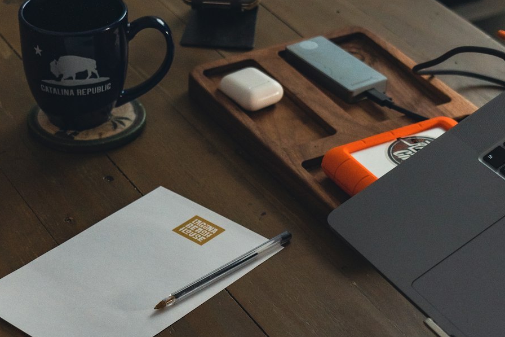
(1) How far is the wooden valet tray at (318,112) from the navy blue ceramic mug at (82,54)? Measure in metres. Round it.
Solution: roughly 0.19 m
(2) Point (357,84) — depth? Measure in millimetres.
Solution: roughly 989 mm
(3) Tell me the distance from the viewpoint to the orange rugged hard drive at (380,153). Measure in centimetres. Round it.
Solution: roughly 91 cm
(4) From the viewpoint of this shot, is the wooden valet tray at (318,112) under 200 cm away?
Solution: yes
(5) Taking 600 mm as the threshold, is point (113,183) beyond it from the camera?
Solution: yes
